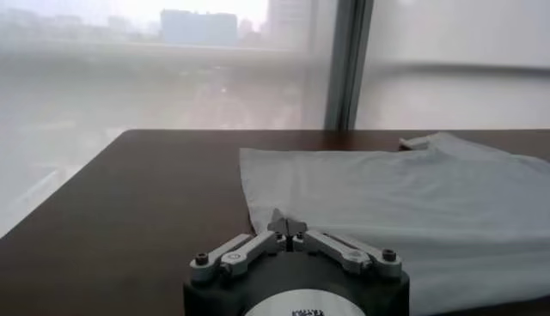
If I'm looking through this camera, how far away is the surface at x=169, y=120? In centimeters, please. about 74.7 cm
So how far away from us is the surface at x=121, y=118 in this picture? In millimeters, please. about 722 mm
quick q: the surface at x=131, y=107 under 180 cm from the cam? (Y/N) Y
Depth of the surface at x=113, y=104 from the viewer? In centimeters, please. about 70.5 cm
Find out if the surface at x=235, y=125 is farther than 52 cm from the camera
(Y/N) Y
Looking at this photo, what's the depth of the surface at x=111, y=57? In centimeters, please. about 66.0 cm
